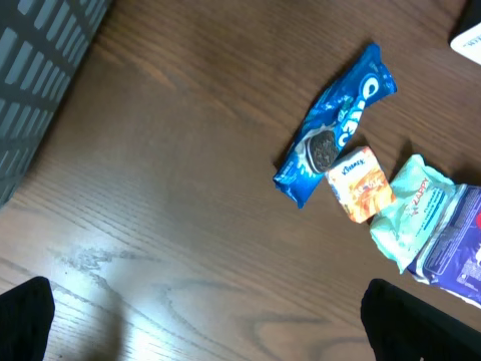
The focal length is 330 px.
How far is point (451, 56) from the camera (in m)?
0.39
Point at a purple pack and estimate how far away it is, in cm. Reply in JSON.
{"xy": [469, 260], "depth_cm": 34.9}
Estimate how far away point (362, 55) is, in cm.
35.9
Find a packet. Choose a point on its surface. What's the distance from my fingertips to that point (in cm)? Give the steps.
Where the fingertips would meet: at (202, 296), depth ≈ 9.5 cm
Packet: at (331, 121), depth ≈ 35.3 cm
Ahead = object depth − fingertip depth = 35.3 − 9.5 = 25.8 cm
Right of the fingertips ≈ 13.7 cm
Down from the fingertips ≈ -9.8 cm
Total distance = √(ahead² + right² + down²) = √(25.8² + 13.7² + (-9.8)²) = 30.8 cm
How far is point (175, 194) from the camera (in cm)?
36.8
